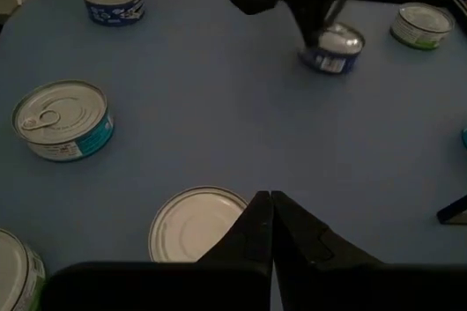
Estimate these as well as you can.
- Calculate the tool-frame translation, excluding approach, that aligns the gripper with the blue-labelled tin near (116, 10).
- 18.8 centimetres to the left; 10.5 centimetres up
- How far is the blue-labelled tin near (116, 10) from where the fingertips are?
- about 41.5 centimetres
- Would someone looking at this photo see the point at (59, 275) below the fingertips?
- yes
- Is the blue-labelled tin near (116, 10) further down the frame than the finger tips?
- no
